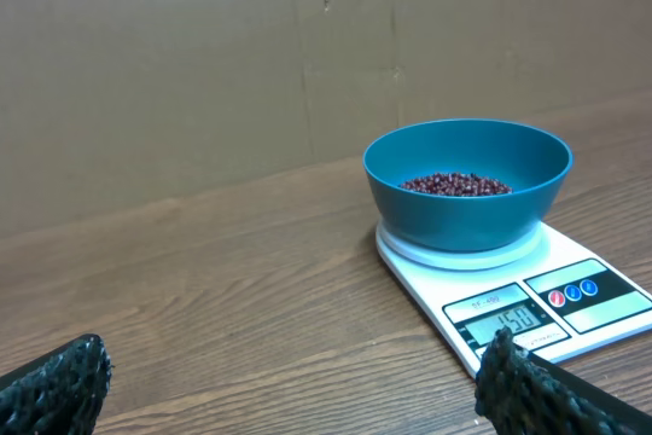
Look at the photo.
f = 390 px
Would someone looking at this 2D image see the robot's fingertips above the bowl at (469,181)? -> no
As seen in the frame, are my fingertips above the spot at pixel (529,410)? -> yes
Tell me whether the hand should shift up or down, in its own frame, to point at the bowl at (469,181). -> down
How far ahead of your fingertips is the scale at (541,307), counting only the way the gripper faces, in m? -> 0.158 meters
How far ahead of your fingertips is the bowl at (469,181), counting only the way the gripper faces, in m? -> 0.283 meters
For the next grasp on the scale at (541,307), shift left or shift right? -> right
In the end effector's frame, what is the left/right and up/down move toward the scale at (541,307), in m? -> right by 0.177 meters, down by 0.112 meters
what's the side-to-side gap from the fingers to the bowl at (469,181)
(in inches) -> right by 6.3 inches
